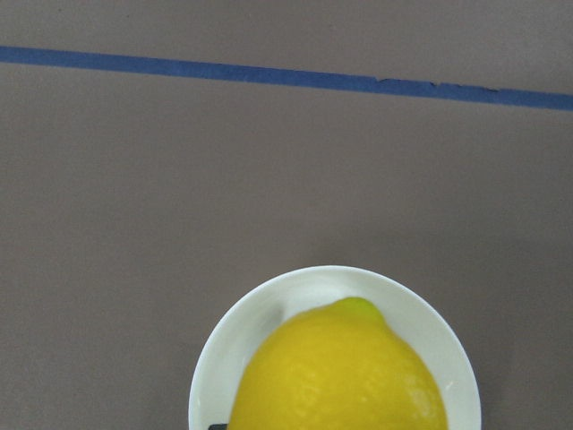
Question: Guess how far the spot at (65,274) is from the lens. [cm] Number only.
Answer: 22.7

Question: What's the distance to the spot at (364,38) from the camera position? [cm] Number only.
Answer: 24.1

Question: Give me the depth of the spot at (101,379). [cm] Number only.
Answer: 22.1

